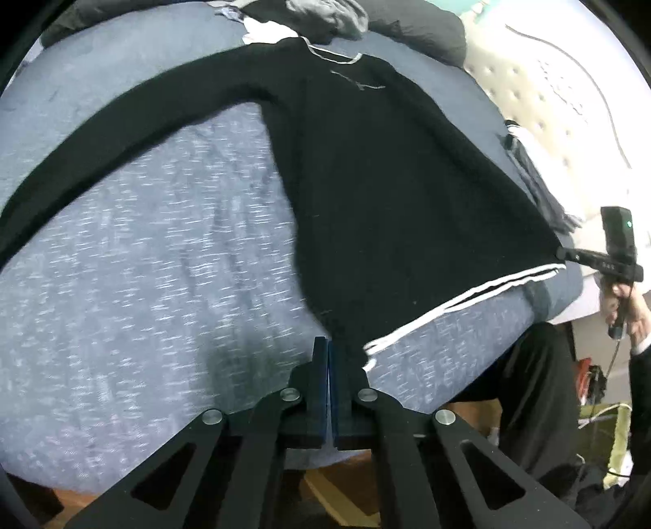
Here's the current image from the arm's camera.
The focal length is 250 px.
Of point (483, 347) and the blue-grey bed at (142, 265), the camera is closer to the blue-grey bed at (142, 265).
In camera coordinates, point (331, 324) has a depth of 8.5 inches.
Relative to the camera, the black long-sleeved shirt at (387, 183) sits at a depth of 12.0 inches.
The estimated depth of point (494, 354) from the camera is 11.5 inches.
